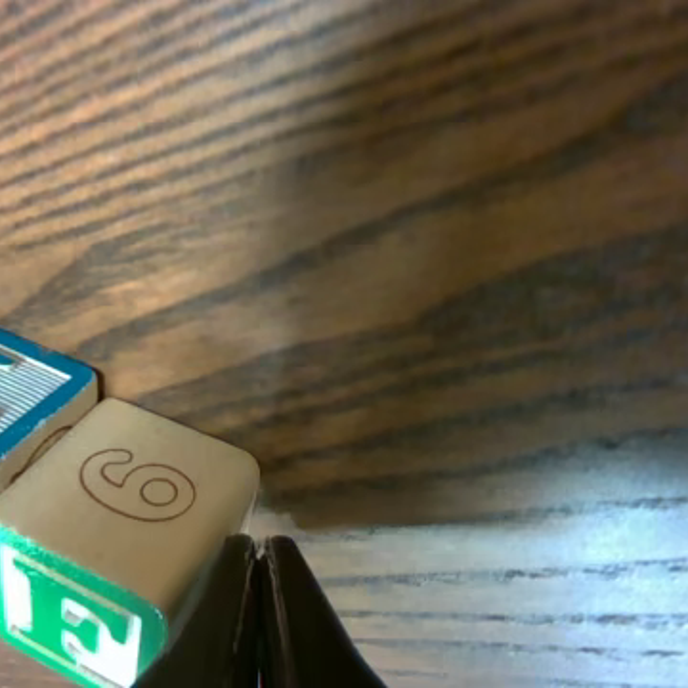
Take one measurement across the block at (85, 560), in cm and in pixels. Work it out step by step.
True span ≈ 4.1 cm
Edges: (27, 652), (175, 422)
Apparent span = sqrt((175 - 27)^2 + (652 - 422)^2) = 274 px
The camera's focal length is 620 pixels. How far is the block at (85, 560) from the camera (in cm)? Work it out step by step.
Distance = focal length * true span / apparent span = 620 * 4.1 / 274 = 9.3 cm
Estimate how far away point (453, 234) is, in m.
0.07
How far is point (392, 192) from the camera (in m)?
0.07
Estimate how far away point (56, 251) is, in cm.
9.6
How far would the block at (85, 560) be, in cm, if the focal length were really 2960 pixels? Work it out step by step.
Distance = focal length * true span / apparent span = 2960 * 4.1 / 274 = 44.3 cm
